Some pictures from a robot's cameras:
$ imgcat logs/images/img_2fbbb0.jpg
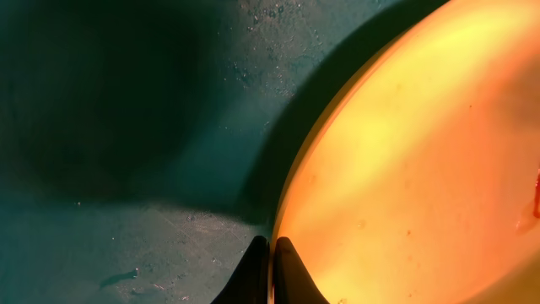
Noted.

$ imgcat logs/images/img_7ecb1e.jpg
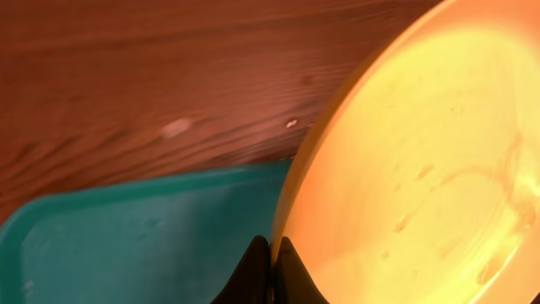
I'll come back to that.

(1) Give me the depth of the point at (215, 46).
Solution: roughly 27.9 cm
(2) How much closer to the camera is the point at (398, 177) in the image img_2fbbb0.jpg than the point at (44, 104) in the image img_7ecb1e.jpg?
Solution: 14.4 cm
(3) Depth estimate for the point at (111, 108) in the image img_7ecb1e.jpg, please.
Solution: roughly 26.1 cm
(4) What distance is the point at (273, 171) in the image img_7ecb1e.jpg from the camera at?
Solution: roughly 27.3 cm
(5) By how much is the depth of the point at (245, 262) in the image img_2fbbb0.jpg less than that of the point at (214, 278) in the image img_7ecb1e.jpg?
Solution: 18.3 cm
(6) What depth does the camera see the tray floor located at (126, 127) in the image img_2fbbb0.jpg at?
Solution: roughly 8.2 cm
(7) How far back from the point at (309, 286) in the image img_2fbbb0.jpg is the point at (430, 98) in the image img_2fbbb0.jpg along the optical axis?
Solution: roughly 3.9 cm
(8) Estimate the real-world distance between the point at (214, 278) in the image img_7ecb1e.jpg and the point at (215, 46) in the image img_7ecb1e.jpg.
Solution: roughly 22.8 cm
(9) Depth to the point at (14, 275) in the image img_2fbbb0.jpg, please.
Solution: roughly 9.1 cm
